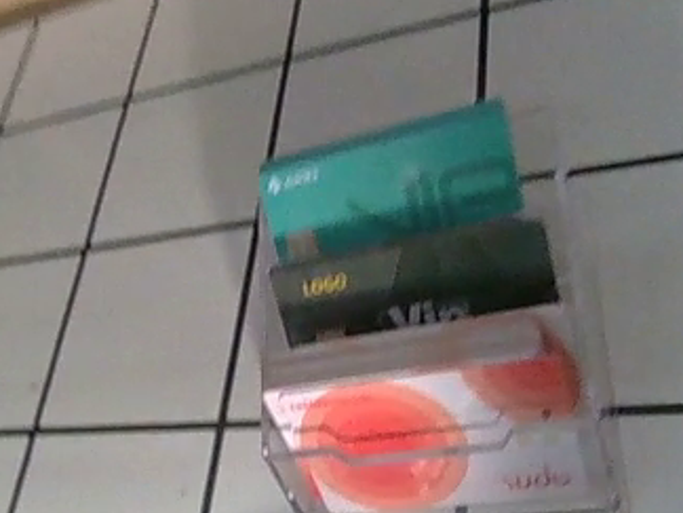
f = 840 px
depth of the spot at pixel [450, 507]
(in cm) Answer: The depth is 27.0cm.
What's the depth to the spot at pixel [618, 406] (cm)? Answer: Its depth is about 27.9cm.
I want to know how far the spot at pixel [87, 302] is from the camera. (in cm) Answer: Roughly 39.8cm.
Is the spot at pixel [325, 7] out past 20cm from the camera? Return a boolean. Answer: True
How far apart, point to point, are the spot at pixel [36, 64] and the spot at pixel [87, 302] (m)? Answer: They're about 0.211m apart.
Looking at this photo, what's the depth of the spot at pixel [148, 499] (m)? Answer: About 0.323m.
